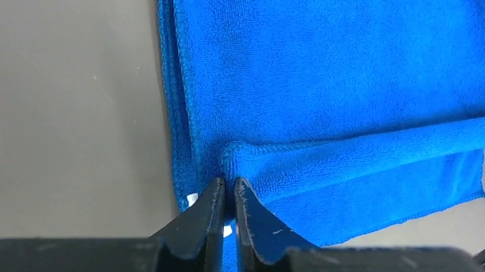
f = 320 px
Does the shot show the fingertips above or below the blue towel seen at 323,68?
below

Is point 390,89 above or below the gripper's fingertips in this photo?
above

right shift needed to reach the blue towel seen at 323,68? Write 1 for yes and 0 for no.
1

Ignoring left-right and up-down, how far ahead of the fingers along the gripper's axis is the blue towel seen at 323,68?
7.9 centimeters

